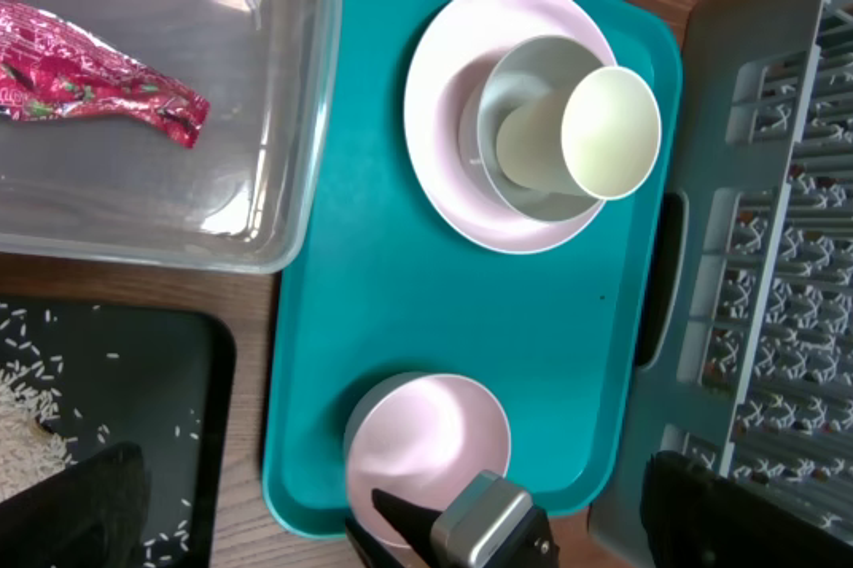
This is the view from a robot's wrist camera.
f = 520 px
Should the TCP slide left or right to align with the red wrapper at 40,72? It's left for the red wrapper at 40,72.
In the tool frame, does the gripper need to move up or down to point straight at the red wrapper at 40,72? It's up.
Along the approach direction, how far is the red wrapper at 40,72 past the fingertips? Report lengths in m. Something like 0.195 m.
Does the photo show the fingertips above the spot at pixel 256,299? No.
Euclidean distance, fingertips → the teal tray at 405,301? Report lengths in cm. That's about 27.5 cm.
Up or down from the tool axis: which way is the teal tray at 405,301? The gripper should go down.
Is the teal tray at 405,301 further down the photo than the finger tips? No.
